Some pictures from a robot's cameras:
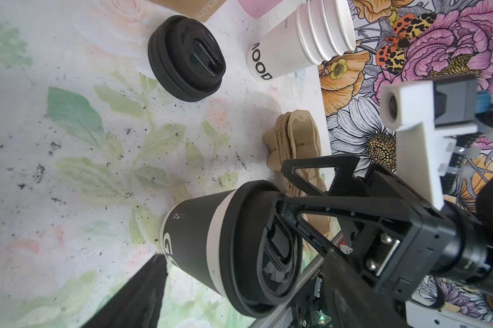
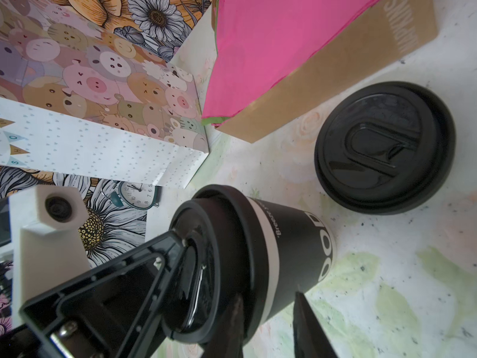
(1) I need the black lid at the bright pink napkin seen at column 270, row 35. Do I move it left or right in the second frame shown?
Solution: Left
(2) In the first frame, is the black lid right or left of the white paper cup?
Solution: Left
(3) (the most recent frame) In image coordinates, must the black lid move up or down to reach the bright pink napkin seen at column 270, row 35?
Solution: Up
